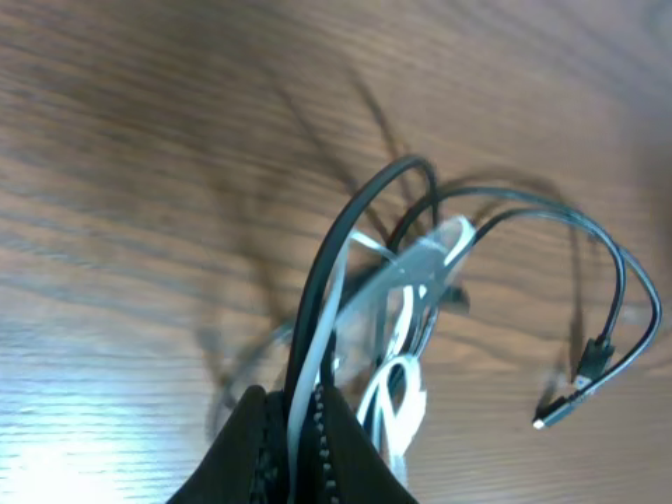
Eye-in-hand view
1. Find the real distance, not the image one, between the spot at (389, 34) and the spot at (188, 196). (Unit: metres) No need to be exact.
approximately 0.14 metres
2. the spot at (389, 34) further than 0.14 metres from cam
yes
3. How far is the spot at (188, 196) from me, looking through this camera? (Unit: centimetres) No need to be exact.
approximately 19 centimetres
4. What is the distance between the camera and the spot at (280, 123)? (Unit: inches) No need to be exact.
approximately 8 inches
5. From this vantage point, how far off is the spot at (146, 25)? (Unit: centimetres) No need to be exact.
approximately 18 centimetres
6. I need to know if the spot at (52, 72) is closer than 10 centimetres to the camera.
no
